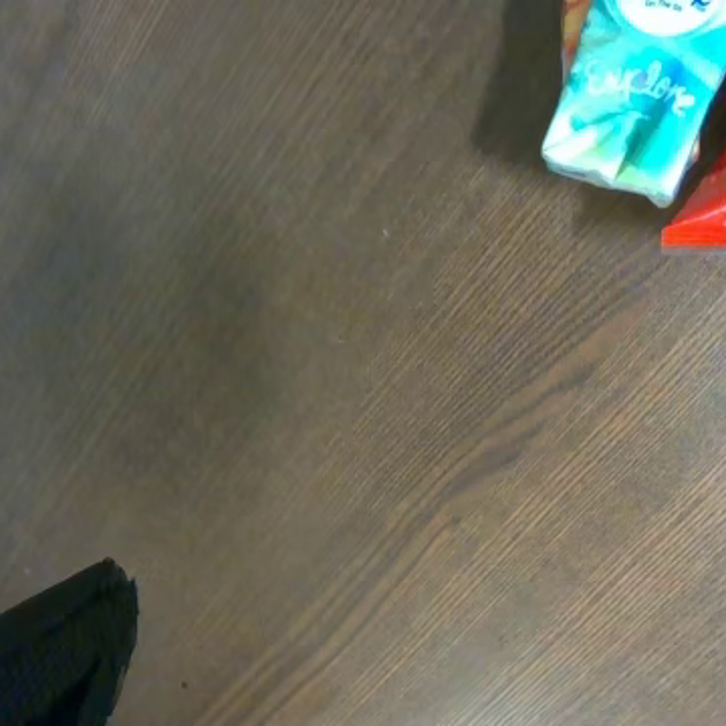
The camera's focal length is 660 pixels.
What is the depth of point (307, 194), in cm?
32.1
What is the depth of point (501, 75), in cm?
29.5
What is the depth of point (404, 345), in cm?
31.7
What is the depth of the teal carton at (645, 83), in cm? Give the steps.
Real size ≈ 5.0 cm
Endpoints: (576, 60), (708, 105)
Apparent size = √((708 − 576)² + (105 − 60)²) = 139 px
Distance from the camera = focal length × real size / apparent size = 660 × 5.0 / 139 = 23.7 cm
